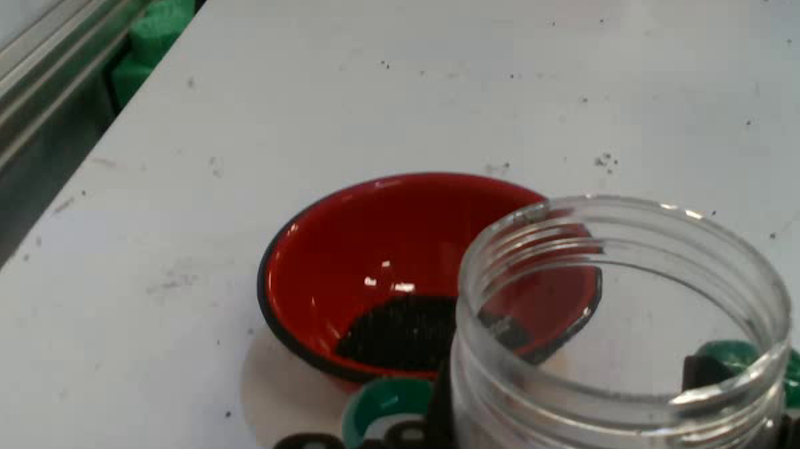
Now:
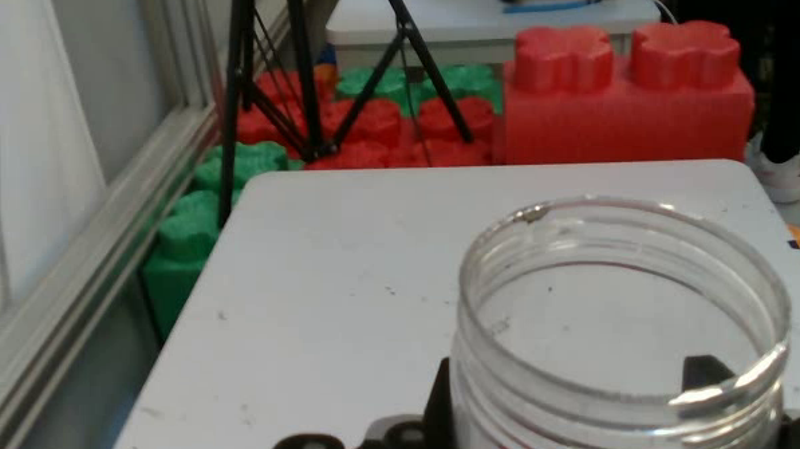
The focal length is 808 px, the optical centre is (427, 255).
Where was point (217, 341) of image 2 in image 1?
[184, 104]
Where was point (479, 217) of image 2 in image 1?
[487, 5]
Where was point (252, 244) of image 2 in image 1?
[229, 25]
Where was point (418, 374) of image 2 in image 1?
[412, 137]
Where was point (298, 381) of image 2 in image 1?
[274, 140]
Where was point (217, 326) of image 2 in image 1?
[185, 92]
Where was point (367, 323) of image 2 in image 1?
[356, 93]
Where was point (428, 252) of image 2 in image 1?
[428, 34]
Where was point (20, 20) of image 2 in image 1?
out of view
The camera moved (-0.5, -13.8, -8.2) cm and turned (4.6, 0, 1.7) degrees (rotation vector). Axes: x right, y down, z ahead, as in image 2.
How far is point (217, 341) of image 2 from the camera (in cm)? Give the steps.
Match in image 1: (184, 104)
Lens distortion: small
Corrected for the turn = (184, 104) rotated by (-4.6, 0, -1.7) degrees = (183, 177)
Parallax in y = 177 - 341 = -164 px
Pixels from centre = 177 - 255 = -78 px
Depth = (focal length * move down - pixels from centre * move ahead) / parallax = (808 * (-13.8) - (-78) * (-8.2)) / (-164) = (-11150.4 - 639.6) / (-164) = -11790 / (-164) = 71.9 cm
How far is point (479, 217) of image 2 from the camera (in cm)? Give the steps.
Match in image 1: (487, 5)
Lens distortion: small
Corrected for the turn = (487, 5) rotated by (-4.6, 0, -1.7) degrees = (479, 73)
Parallax in y = 73 - 217 = -144 px
Pixels from centre = 73 - 255 = -182 px
Depth = (focal length * move down - pixels from centre * move ahead) / parallax = (808 * (-13.8) - (-182) * (-8.2)) / (-144) = (-11150.4 - 1492.4) / (-144) = -12642.8 / (-144) = 87.8 cm
